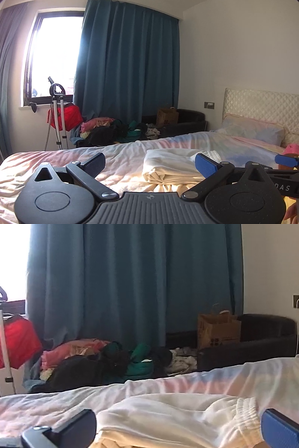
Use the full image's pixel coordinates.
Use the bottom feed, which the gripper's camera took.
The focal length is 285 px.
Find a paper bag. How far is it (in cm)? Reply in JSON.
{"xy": [219, 330], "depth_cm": 184.6}
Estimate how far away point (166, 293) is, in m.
1.966
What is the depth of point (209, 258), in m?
2.077
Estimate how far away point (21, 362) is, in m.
1.418
